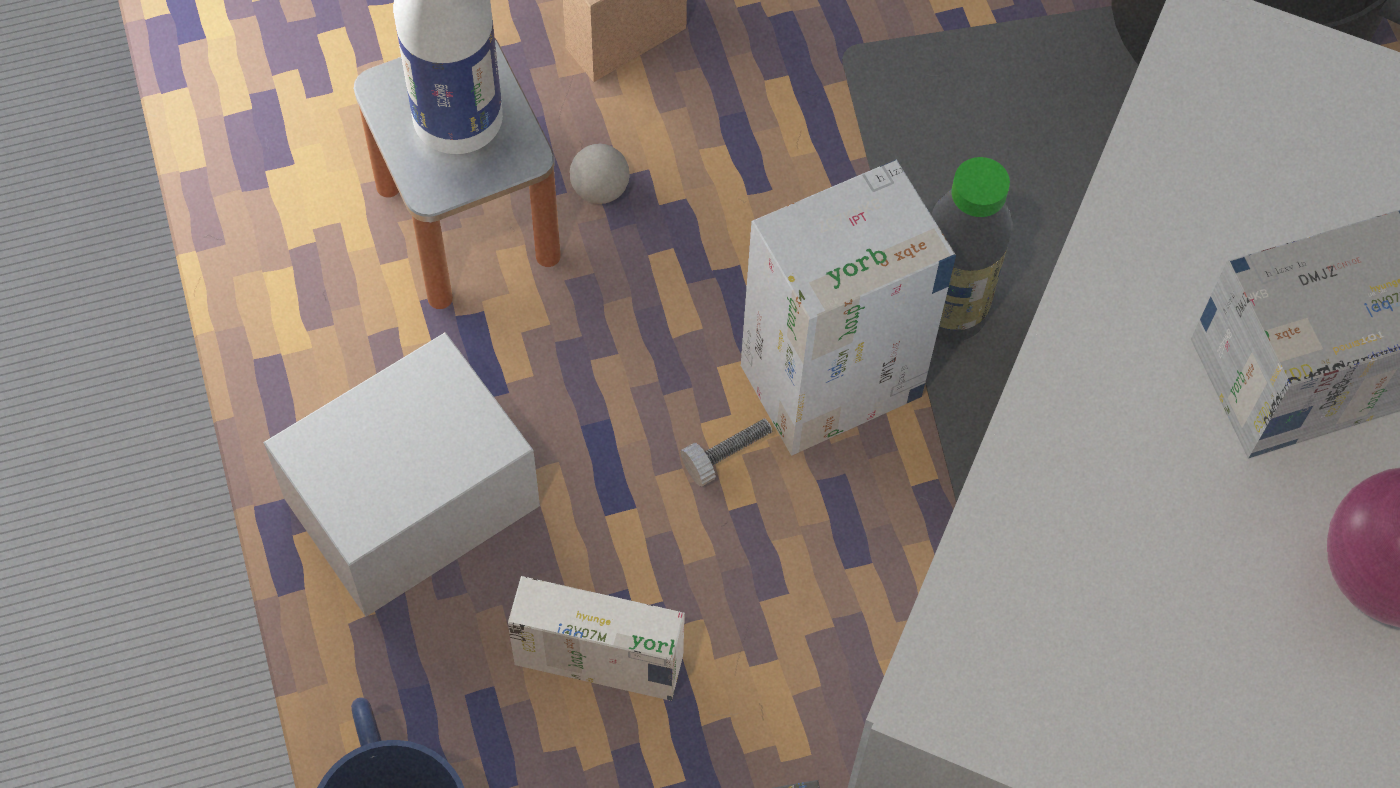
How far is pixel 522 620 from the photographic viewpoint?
120.3 cm

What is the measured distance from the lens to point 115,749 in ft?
6.376

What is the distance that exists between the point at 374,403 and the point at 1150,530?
0.446m

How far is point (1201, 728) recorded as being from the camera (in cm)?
97.3

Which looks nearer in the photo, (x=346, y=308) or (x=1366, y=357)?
(x=1366, y=357)

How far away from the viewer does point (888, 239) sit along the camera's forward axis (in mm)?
1189

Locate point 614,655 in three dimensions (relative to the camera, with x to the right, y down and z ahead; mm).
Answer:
(-45, 138, 1210)

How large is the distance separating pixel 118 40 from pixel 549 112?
97.9 cm

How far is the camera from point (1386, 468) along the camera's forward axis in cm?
102.8

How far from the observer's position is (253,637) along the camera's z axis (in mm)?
1989

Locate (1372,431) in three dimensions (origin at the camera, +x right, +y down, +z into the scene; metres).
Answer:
(0.305, 0.017, 1.036)

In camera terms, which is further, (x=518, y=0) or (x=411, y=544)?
(x=518, y=0)

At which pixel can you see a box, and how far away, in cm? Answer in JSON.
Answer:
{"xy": [405, 473], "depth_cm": 122.7}

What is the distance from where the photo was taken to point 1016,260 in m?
1.379

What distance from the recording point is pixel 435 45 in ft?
3.872

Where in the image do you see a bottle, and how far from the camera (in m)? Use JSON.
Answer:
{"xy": [974, 244], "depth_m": 1.255}

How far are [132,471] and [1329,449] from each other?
129.7cm

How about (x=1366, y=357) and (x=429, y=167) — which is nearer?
(x=1366, y=357)

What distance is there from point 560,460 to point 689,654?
13.9 cm
